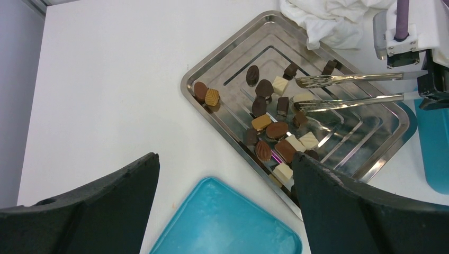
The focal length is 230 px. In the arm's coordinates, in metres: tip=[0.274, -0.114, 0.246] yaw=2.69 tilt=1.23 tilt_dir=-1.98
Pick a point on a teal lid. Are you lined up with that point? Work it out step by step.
Teal lid: pixel (227, 222)
Spot straight below the gripper: (242, 188)
Error right in the picture ~ -0.024 m
Error up in the picture ~ -0.052 m
Picture right, in the arm's axes = (cos(yaw), sin(yaw)) = (cos(2.69), sin(2.69)) = (-0.900, 0.436)
Picture up, in the arm's axes = (-sin(yaw), cos(yaw)) = (-0.436, -0.900)
Move = error right * picture right + error up * picture up = -0.024 * (-0.900, 0.436) + (-0.052) * (-0.436, -0.900) = (0.044, 0.036) m
Goal = tip + move = (0.274, -0.114) + (0.044, 0.036) = (0.318, -0.078) m
Length of the move = sqrt(0.044**2 + 0.036**2) = 0.057 m
Lined up (within 0.02 m)? 0.057 >= 0.02, so no
